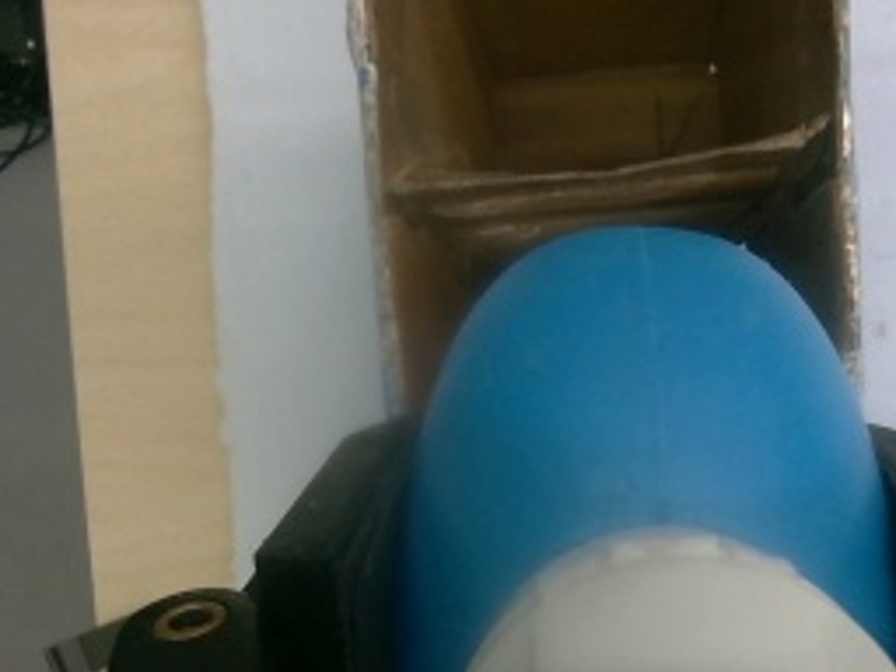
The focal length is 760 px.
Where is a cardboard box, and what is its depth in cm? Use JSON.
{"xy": [565, 113], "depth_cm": 32.8}
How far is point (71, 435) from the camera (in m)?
1.054
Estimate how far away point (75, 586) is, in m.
1.063
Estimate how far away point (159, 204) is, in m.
0.365
